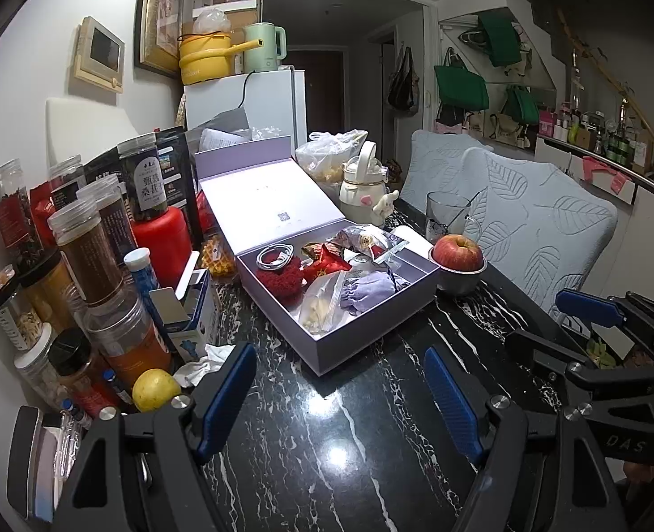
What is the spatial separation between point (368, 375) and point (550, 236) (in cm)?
48.1

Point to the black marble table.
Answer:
[339, 440]

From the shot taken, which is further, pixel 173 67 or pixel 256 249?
pixel 173 67

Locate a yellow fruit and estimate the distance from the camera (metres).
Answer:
(156,388), 0.219 metres

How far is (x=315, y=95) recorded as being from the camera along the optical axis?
3323 millimetres

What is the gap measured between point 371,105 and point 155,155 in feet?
10.981

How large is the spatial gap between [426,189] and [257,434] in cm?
98.9

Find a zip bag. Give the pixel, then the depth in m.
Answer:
(321,305), 0.344 m

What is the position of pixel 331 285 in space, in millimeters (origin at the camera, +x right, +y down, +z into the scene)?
(6, 25, 357)

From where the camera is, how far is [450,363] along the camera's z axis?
94mm

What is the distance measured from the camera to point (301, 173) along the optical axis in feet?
1.870

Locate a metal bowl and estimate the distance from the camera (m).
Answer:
[459, 282], 0.371 m

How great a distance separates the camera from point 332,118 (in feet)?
11.645

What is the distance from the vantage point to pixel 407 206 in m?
0.735

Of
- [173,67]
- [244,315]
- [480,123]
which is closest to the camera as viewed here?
[244,315]

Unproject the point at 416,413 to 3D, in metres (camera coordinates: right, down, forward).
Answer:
(0.090, 0.151, 0.242)

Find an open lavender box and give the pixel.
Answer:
(375, 328)

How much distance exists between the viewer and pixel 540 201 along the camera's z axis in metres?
0.465

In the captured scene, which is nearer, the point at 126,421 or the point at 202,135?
the point at 126,421

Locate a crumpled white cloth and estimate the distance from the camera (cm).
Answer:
(203, 364), 28.4 cm

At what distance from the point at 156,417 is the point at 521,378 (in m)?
0.358

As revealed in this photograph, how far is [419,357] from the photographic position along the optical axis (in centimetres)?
30.5

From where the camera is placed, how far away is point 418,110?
1.901 metres
